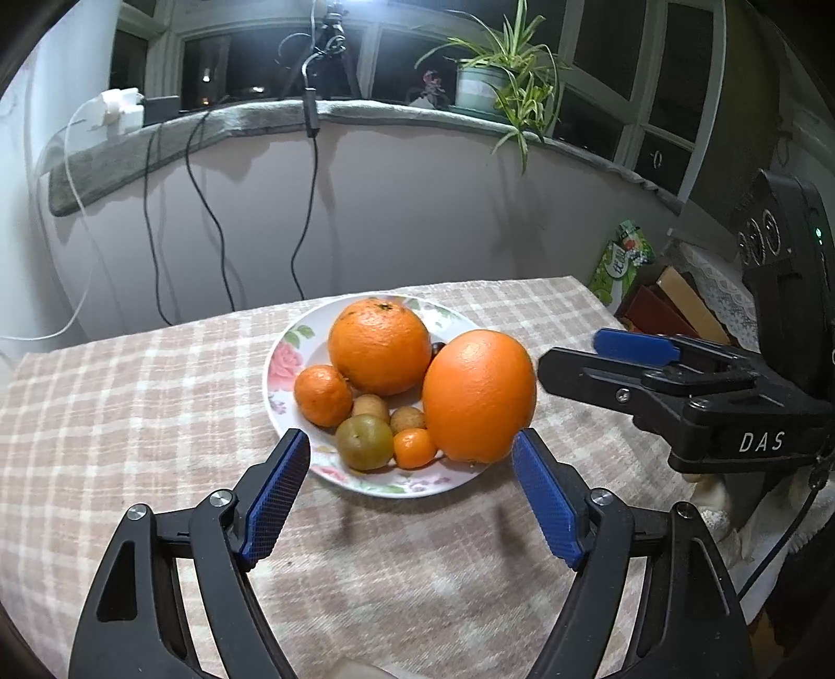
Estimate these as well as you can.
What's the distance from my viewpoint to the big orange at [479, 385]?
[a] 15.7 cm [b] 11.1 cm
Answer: a
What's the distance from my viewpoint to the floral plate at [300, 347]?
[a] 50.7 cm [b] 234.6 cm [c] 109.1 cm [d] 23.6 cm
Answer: d
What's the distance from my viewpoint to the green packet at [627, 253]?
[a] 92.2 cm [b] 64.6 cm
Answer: b
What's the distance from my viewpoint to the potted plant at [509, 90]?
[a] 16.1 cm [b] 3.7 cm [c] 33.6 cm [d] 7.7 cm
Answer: c
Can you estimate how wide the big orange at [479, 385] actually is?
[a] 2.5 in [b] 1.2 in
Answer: a
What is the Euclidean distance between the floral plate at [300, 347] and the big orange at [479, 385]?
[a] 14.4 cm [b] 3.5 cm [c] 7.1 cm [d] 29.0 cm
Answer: a
